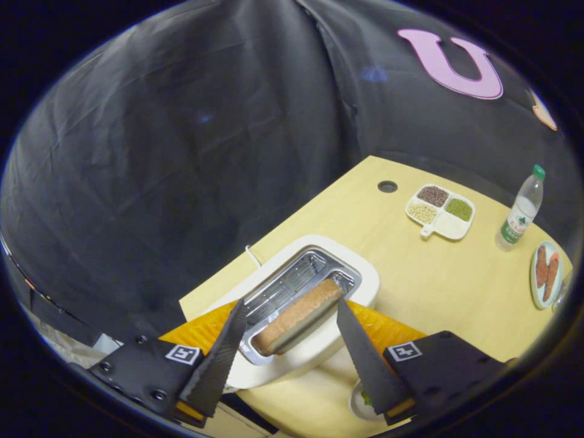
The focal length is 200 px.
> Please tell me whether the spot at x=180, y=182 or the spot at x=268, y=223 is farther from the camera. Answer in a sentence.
The spot at x=268, y=223 is the farther one.
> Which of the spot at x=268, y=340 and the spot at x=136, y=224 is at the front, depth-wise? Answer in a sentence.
The spot at x=268, y=340 is nearer.
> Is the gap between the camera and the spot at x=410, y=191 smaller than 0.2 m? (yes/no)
no
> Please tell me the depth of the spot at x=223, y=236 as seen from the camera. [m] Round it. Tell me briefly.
About 0.68 m.
